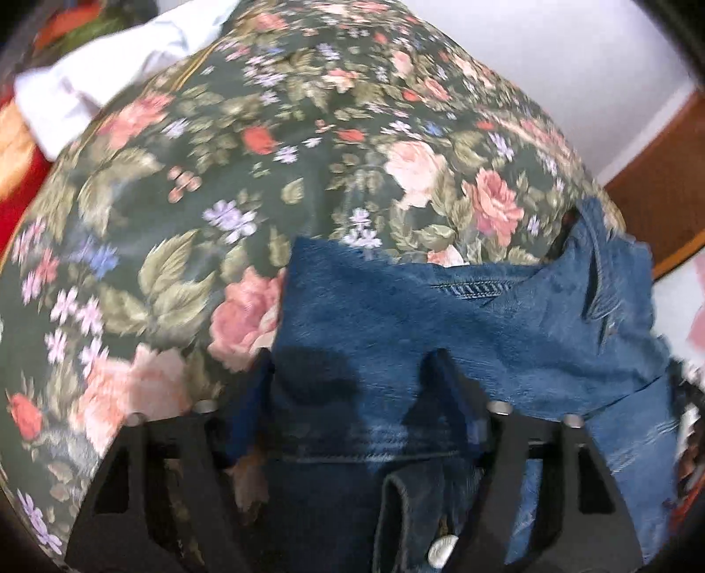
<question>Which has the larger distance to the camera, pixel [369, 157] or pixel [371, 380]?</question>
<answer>pixel [369, 157]</answer>
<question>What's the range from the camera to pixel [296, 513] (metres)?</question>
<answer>0.071</answer>
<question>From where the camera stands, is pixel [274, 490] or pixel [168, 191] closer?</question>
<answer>pixel [274, 490]</answer>
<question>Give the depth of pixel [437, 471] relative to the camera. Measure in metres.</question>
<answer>0.091</answer>
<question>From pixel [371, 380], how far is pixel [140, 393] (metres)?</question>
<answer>0.092</answer>
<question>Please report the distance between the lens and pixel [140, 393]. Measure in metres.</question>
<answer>0.074</answer>
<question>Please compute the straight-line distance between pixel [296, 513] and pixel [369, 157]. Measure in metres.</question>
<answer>0.187</answer>
